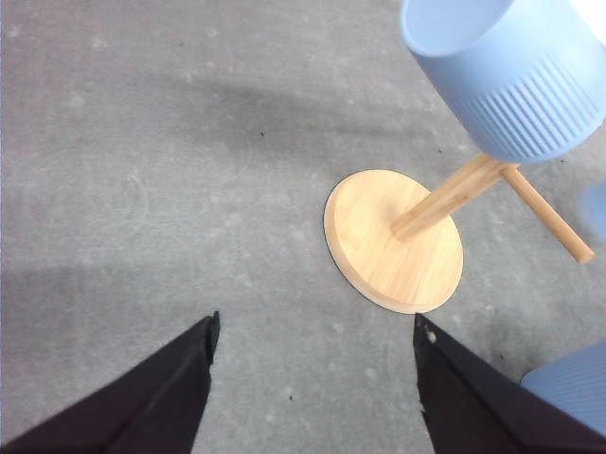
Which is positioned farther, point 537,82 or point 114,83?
point 114,83

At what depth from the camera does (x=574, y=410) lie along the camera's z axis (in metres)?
0.325

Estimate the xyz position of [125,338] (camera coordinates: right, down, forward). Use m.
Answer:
(-0.130, 0.077, 0.296)

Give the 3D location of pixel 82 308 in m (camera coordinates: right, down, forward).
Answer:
(-0.158, 0.056, 0.295)

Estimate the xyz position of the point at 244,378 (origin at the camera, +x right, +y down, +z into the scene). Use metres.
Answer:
(-0.052, 0.112, 0.315)

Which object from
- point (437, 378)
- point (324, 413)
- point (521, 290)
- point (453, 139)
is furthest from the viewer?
point (453, 139)

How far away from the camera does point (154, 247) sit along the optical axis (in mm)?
334

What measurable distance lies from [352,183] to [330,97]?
0.125 meters

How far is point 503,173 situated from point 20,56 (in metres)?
0.404

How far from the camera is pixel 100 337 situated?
291mm

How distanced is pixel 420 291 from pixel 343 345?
94 mm

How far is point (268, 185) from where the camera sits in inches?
15.88

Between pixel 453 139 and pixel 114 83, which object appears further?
pixel 453 139

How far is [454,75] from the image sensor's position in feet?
0.656

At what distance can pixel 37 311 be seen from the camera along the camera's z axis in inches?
11.17

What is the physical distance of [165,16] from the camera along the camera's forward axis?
0.451 m

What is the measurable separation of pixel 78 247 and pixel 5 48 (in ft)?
0.641

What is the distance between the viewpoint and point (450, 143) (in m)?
0.542

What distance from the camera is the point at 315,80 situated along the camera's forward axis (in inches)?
19.57

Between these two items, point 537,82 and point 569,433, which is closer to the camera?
point 569,433

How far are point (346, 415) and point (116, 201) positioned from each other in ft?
0.798

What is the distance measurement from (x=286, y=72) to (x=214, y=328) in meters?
0.414

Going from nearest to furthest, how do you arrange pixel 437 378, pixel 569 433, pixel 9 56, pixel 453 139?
pixel 569 433
pixel 437 378
pixel 9 56
pixel 453 139
